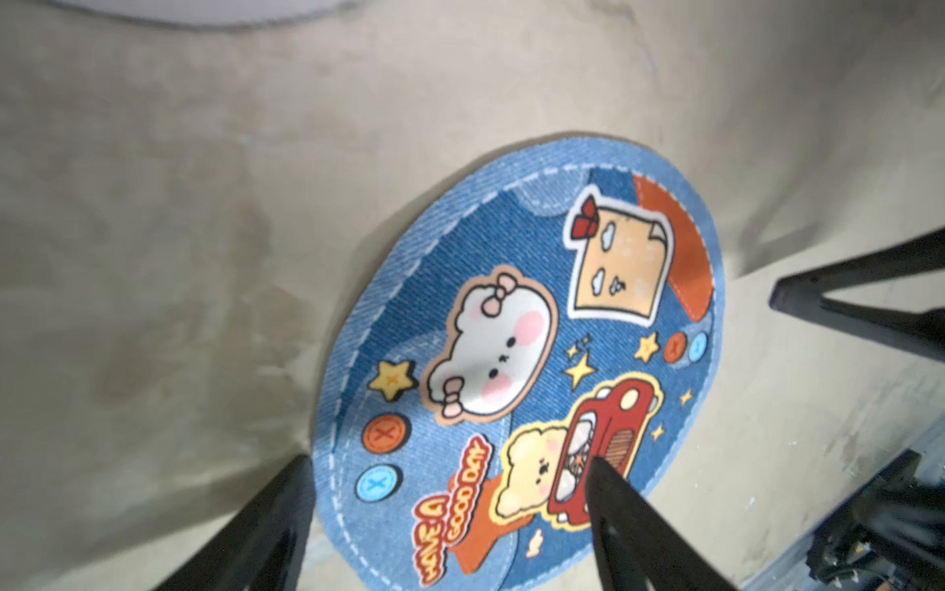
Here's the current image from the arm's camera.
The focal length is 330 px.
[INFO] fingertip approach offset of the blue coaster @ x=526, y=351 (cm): 2.5
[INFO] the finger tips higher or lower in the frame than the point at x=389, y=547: higher
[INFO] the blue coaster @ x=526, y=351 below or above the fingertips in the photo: above
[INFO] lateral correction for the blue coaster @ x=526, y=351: right
